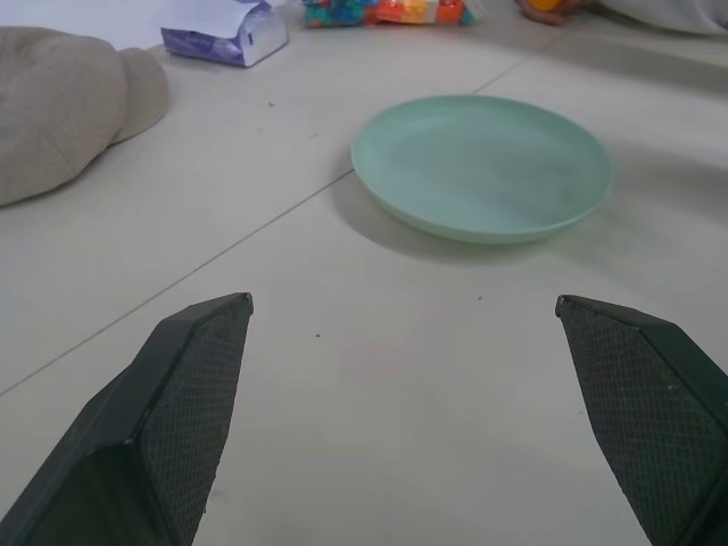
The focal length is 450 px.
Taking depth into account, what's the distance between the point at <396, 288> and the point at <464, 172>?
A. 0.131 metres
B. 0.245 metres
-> A.
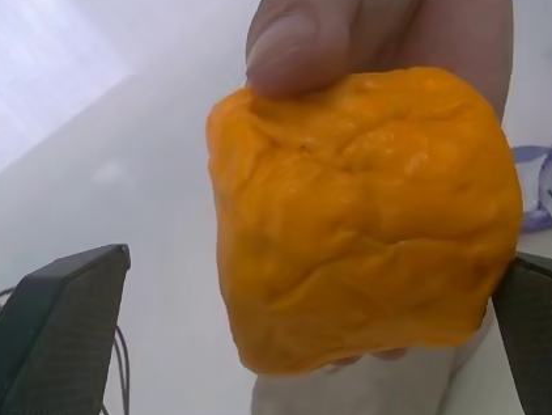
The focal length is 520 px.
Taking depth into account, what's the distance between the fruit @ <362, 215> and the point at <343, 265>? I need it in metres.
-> 0.010 metres
